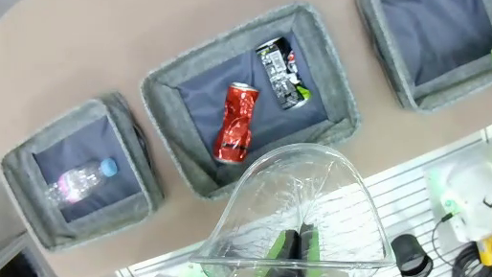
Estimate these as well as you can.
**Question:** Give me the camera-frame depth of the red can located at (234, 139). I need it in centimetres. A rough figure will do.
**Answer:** 54 centimetres

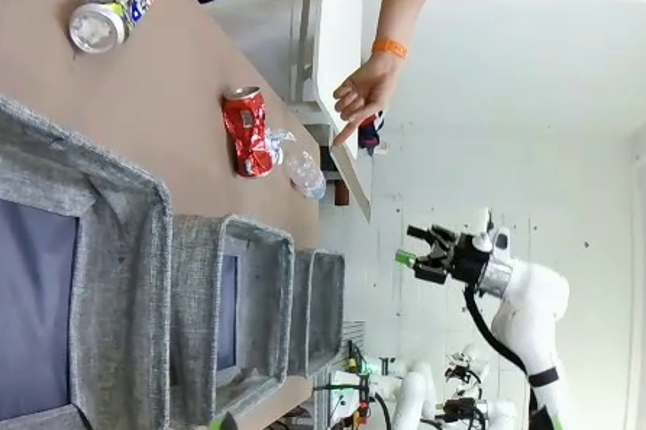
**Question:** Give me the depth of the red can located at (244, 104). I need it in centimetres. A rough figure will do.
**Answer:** 67 centimetres

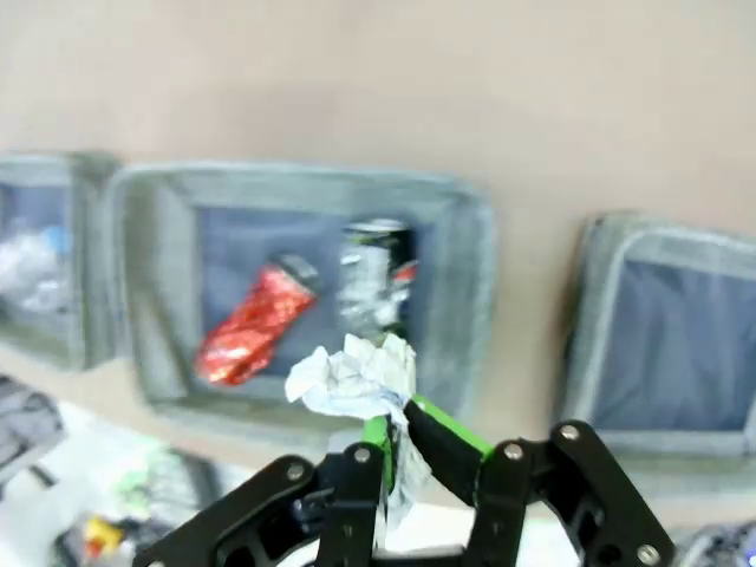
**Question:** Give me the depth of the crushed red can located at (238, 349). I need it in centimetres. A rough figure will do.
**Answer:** 35 centimetres

